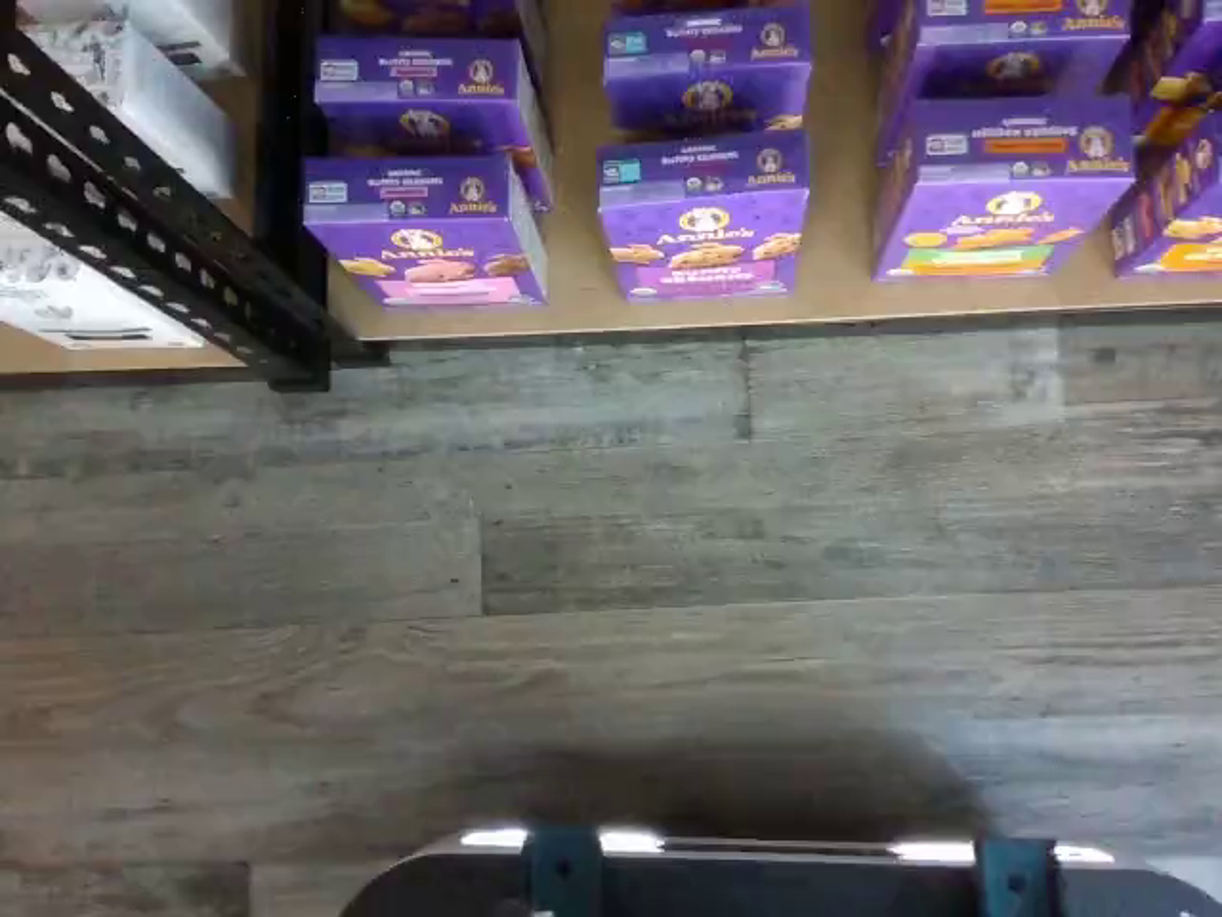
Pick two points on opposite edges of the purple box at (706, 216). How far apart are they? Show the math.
Physical span ~ 13.7 cm
Endpoints: (602, 222), (804, 211)
Apparent span = sqrt((804 - 602)**2 + (222 - 211)**2) = 202 px
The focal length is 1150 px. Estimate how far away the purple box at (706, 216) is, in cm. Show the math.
Distance from the camera = focal length * physical span / apparent span = 1150 * 13.7 / 202 = 78.0 cm
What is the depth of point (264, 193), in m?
0.917
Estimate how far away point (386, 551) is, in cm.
100.4
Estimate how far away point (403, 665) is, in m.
0.986
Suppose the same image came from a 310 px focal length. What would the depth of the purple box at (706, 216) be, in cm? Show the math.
Distance from the camera = focal length * physical span / apparent span = 310 * 13.7 / 202 = 21.0 cm
